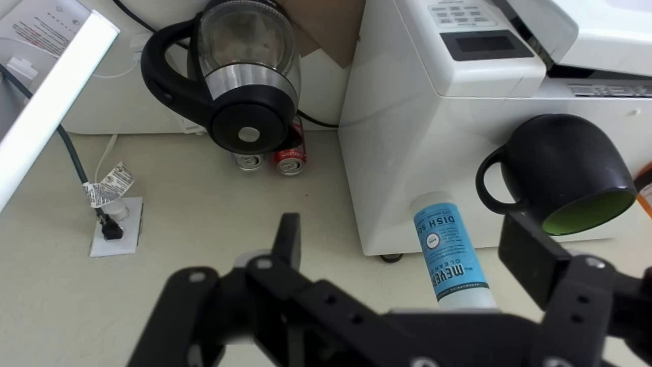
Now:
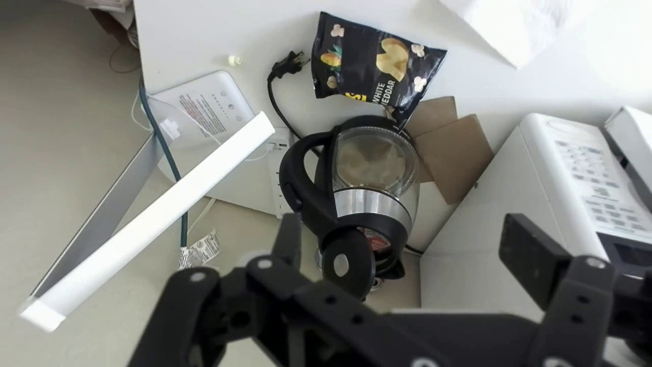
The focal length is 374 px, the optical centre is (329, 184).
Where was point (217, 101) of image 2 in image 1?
[57, 20]
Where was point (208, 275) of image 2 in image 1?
on the gripper
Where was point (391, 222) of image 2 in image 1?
[270, 90]
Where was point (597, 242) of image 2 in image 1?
[440, 43]
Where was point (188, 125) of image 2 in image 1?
[41, 58]
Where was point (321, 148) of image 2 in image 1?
[187, 40]
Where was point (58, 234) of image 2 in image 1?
out of view
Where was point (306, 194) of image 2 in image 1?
[173, 86]
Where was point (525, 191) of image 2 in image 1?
[389, 23]
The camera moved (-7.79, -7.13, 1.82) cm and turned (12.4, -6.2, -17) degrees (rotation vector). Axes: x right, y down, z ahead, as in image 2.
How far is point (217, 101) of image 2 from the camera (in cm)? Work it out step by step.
Match in image 1: (57, 20)
Lens distortion: small
With the camera's turn undone = (57, 20) rotated by (-12.4, 6.2, 17) degrees = (172, 60)
Parallax in x = 172 − 217 = -45 px
Pixels from centre = 172 − 329 = -157 px
Depth = (focal length × move right − pixels from centre × move ahead) ÷ parallax = (374 × (-7.79) − (-157) × 1.82) ÷ (-45) = (-2913.46 − (-285.74)) ÷ (-45) = -2627.72 ÷ (-45) = 58.4 cm
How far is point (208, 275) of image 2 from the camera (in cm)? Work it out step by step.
Match in image 1: it moves with the camera, so can't triangulate
Estimated depth ≈ 10.7 cm
